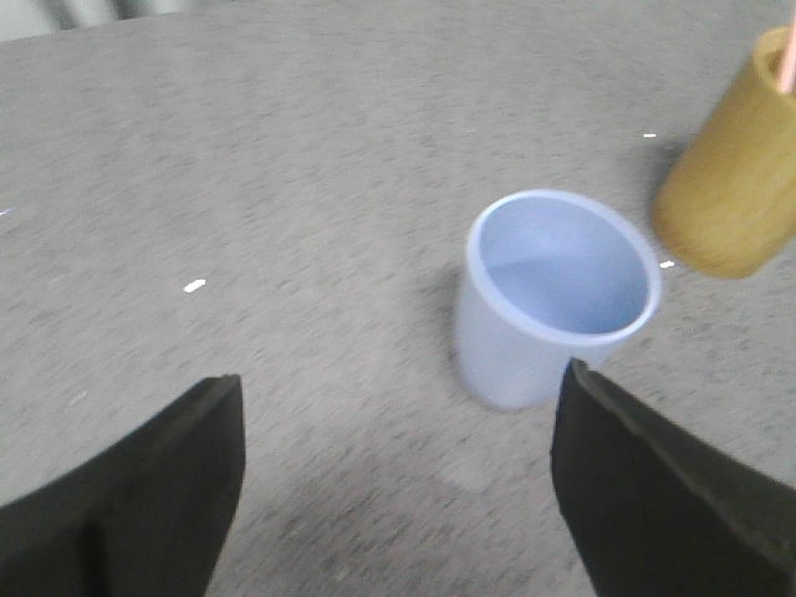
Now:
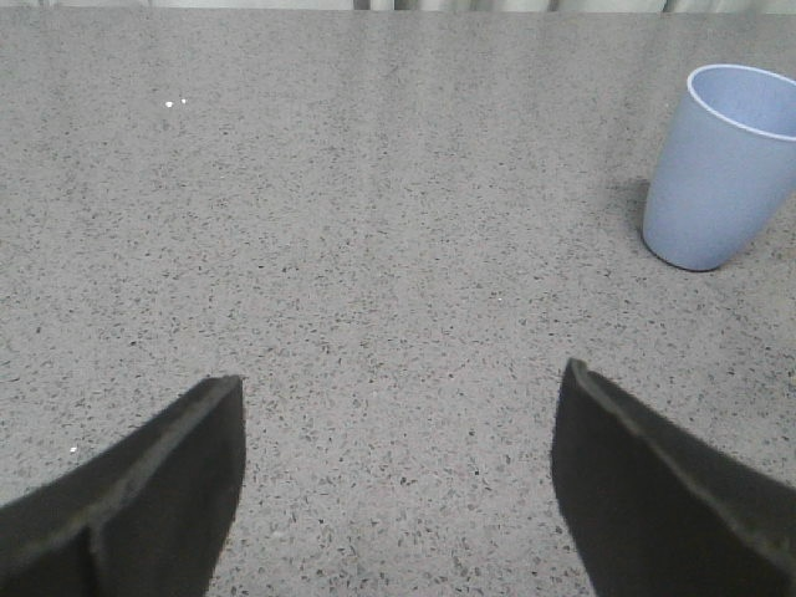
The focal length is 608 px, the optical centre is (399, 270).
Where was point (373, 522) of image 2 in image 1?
out of view
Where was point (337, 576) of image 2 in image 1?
out of view
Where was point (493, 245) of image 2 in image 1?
[280, 442]
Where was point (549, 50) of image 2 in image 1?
[328, 61]
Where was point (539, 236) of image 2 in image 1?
[337, 407]
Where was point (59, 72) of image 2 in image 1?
out of view
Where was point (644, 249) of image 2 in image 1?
[461, 390]
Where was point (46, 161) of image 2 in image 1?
out of view
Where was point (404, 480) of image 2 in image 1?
out of view
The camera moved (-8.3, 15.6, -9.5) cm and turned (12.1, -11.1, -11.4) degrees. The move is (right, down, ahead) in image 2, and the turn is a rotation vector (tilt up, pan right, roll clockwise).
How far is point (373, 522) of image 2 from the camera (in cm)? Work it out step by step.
Same point in image 1: out of view, so can't triangulate
Depth ≈ 25.4 cm
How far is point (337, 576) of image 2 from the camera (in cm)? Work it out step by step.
Same point in image 1: out of view, so can't triangulate
Depth ≈ 23.8 cm
